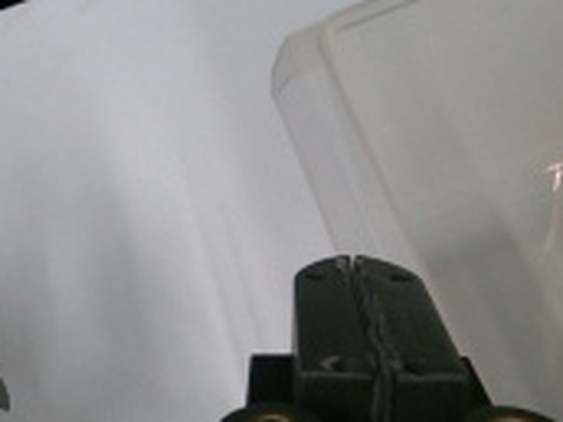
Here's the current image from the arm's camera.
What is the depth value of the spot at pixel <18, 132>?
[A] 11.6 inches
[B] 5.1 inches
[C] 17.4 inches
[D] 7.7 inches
[A] 11.6 inches
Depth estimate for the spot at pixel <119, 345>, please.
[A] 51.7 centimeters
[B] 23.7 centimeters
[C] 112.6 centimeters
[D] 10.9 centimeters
[B] 23.7 centimeters
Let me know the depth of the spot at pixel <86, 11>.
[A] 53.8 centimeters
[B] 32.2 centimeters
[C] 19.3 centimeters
[B] 32.2 centimeters
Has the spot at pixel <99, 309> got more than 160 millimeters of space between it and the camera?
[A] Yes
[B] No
[A] Yes
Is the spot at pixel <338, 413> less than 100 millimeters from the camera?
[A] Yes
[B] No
[A] Yes
